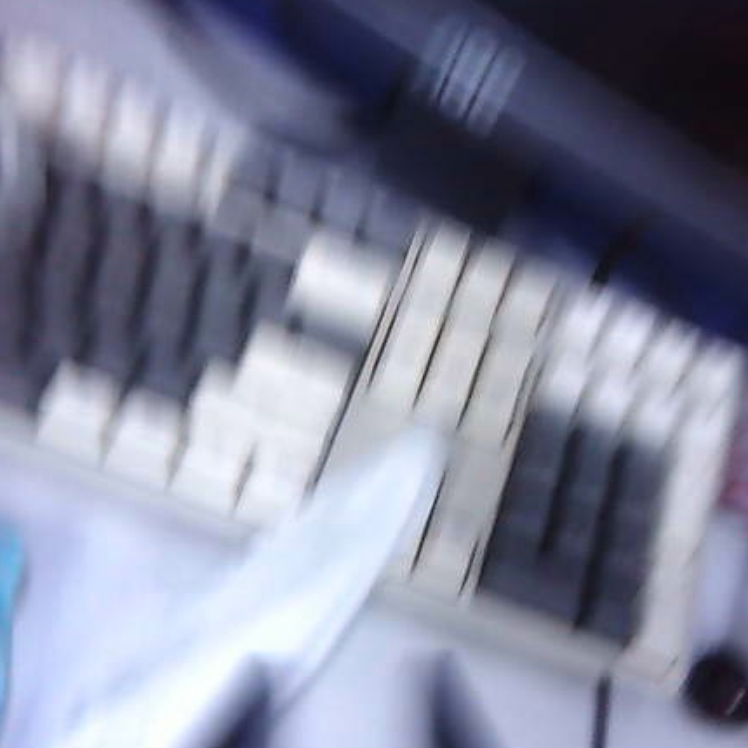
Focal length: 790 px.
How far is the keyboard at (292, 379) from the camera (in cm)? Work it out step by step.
Physical size ≈ 14.9 cm
Opposite edges: (232, 526), (375, 179)
Apparent size = √((375 − 232)² + (526 − 179)²) = 375 px
Distance from the camera = focal length × physical size / apparent size = 790 × 14.9 / 375 = 31.4 cm
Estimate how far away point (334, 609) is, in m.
0.276
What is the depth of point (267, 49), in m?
0.407
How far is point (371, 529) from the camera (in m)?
0.278
